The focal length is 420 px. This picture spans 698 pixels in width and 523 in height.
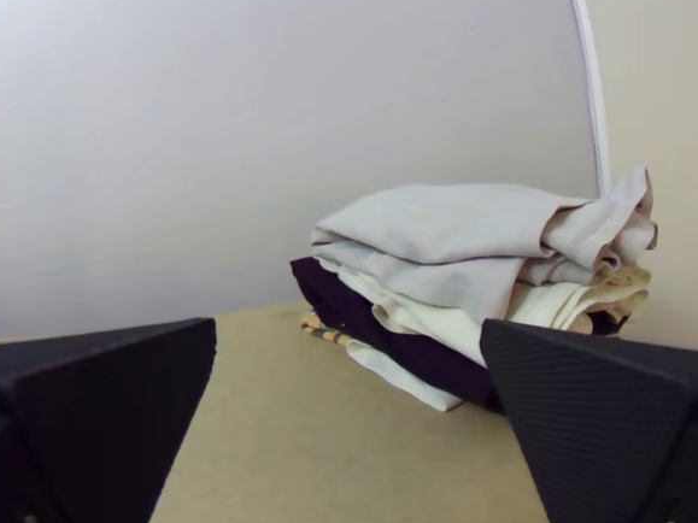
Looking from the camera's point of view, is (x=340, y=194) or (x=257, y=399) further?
(x=340, y=194)

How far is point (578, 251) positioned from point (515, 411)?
0.163 m

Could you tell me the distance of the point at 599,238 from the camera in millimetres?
215

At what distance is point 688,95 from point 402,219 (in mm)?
493

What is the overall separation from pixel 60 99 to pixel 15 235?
0.895 feet

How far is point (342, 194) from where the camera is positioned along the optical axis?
0.629 meters

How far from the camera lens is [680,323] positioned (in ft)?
1.654

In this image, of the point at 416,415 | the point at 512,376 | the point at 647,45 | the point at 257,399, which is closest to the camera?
the point at 512,376

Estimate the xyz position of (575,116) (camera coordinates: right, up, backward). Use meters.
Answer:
(0.410, 0.255, -0.634)

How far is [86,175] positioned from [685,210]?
96.3 centimetres

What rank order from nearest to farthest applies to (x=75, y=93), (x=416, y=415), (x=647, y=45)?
(x=416, y=415) → (x=647, y=45) → (x=75, y=93)

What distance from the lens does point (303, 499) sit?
0.765ft

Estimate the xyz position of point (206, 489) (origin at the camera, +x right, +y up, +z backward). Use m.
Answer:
(-0.098, -0.161, -0.245)

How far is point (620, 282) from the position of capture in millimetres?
236

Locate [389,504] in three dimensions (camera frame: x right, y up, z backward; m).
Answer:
(0.024, -0.148, -0.220)

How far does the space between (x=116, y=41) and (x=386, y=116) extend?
461 millimetres

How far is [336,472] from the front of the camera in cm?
25.4

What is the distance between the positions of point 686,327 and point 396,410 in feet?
1.748

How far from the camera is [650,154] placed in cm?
53.0

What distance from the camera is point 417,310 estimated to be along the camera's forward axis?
316mm

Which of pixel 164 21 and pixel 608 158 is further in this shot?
pixel 608 158

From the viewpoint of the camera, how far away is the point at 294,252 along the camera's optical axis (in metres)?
0.644

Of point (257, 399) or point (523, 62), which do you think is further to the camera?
point (523, 62)
